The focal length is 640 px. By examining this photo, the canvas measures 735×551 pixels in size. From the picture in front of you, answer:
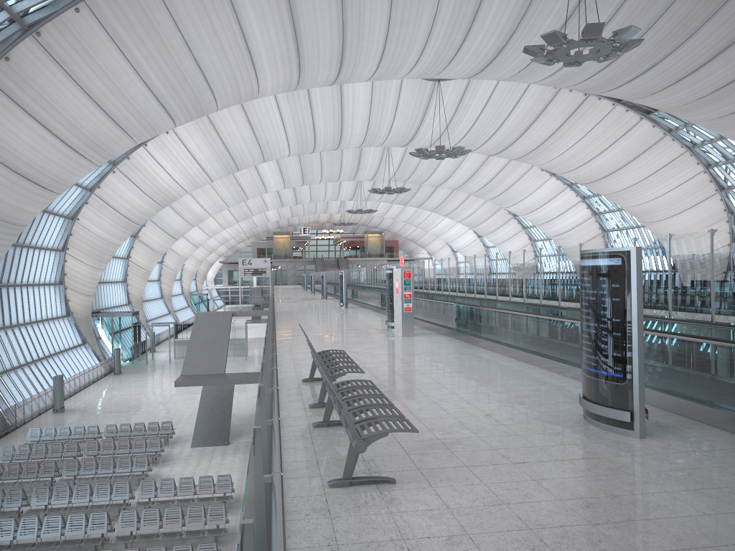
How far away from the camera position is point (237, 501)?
18.9 metres

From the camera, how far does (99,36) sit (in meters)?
22.9

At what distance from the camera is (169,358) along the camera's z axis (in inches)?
2091

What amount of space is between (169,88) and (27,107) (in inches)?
213

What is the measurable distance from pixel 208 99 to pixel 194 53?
3662 millimetres

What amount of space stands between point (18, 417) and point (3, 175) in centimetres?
1142

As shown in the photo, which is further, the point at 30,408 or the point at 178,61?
the point at 30,408

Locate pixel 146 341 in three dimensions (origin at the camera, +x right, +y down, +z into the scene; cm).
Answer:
(-1725, 513, 4975)

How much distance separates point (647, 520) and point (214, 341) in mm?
24725

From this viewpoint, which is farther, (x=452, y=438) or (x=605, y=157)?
(x=605, y=157)

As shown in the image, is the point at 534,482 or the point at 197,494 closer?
the point at 534,482

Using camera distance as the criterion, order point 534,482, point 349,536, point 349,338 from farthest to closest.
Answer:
point 349,338, point 534,482, point 349,536

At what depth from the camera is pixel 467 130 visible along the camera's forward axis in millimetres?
47007

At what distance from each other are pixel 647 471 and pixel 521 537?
6.05 ft

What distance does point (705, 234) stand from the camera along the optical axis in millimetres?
9130

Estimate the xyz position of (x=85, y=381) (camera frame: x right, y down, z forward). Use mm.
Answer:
(-17706, 6654, 40004)

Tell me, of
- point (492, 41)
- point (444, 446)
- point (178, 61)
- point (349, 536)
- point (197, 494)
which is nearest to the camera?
point (349, 536)

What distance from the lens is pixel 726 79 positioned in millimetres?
30733

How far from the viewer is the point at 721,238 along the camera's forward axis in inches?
347

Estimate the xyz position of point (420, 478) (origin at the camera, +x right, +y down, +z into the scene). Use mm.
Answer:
(432, 1643, 5140)

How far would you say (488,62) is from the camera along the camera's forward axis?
3121 cm

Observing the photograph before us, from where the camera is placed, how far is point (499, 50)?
29780 millimetres

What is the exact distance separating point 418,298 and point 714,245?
12.1 meters
